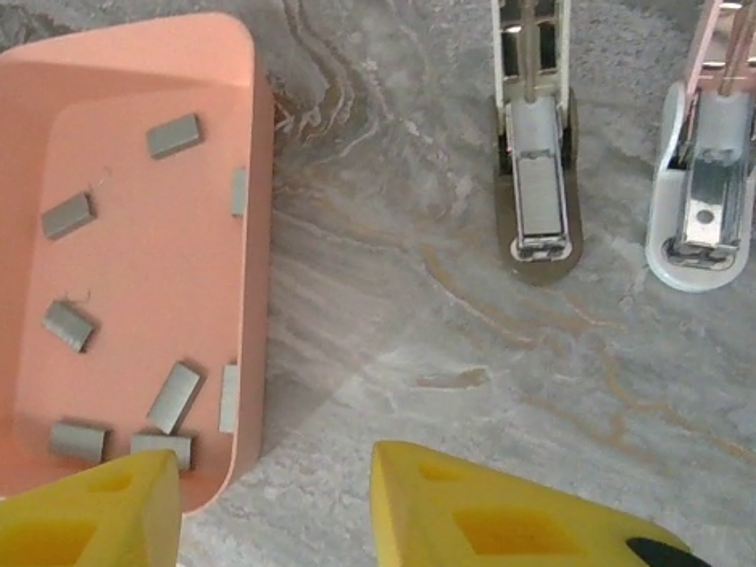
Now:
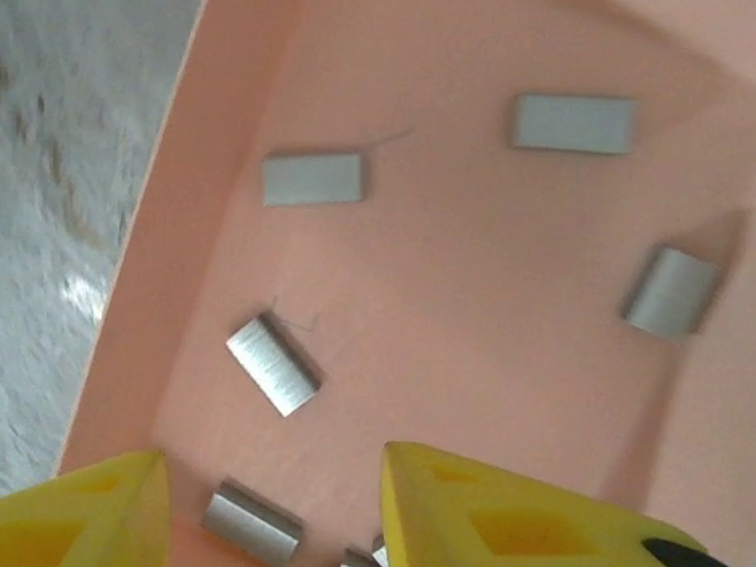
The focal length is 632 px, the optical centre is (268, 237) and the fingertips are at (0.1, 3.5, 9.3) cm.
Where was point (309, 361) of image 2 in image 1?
[91, 318]
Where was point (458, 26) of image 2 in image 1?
[115, 117]
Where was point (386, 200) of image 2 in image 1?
[106, 213]
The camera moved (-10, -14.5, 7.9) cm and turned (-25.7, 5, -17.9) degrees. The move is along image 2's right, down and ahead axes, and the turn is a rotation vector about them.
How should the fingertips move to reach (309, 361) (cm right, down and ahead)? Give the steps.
In image 1: (91, 318)
Lens distortion: small
With the camera's turn undone = (91, 318) rotated by (25.7, -5, 17.9) degrees = (45, -46)
Disparity in y = -46 - 361 = -407 px
Pixels from centre = -46 - 237 = -283 px
Depth = (focal length * move down - pixels from centre * move ahead) / disparity = (632 * (-14.5) - (-283) * 7.9) / (-407) = (-9164 - (-2235.7)) / (-407) = -6928.3 / (-407) = 17.0 cm
Right of the camera = (x - centre x) * depth / focal length = (309 - 268) * 17.0 / 632 = 1.1 cm
Down from the camera = (y - centre y) * depth / focal length = (361 - 237) * 17.0 / 632 = 3.3 cm
From the fingertips = (right, down, depth) - fingertips = (1.1, 3.3, 17.0) - (0.1, 3.5, 9.3) = (1.0, -0.2, 7.7) cm
Between the fingers? no
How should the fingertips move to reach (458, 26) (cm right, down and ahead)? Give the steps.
In image 1: (115, 117)
Lens distortion: small
With the camera's turn undone = (115, 117) rotated by (25.7, -5, 17.9) degrees = (119, -303)
Disparity in x = 119 - 458 = -339 px
Pixels from centre = 119 - 268 = -149 px
Depth = (focal length * move right - pixels from centre * move ahead) / disparity = (632 * (-10) - (-149) * 7.9) / (-339) = (-6320 - (-1177.1)) / (-339) = -5142.9 / (-339) = 15.2 cm
Right of the camera = (x - centre x) * depth / focal length = (458 - 268) * 15.2 / 632 = 4.6 cm
Down from the camera = (y - centre y) * depth / focal length = (26 - 237) * 15.2 / 632 = -5.1 cm
From the fingertips = (right, down, depth) - fingertips = (4.6, -5.1, 15.2) - (0.1, 3.5, 9.3) = (4.5, -8.6, 5.9) cm
Between the fingers? no
